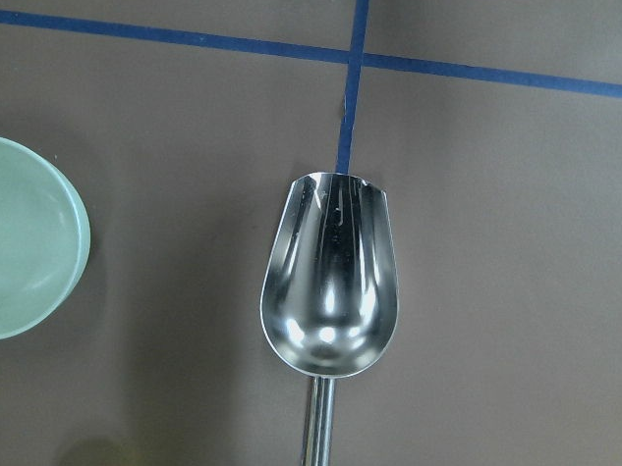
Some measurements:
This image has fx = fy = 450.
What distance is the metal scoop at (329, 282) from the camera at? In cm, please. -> 33.2 cm
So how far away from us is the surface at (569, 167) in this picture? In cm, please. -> 35.7 cm
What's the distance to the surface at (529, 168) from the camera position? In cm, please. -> 35.6 cm
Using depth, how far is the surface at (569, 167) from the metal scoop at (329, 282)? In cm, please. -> 21.0 cm
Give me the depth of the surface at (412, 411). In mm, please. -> 363 mm
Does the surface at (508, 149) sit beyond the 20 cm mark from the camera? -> yes
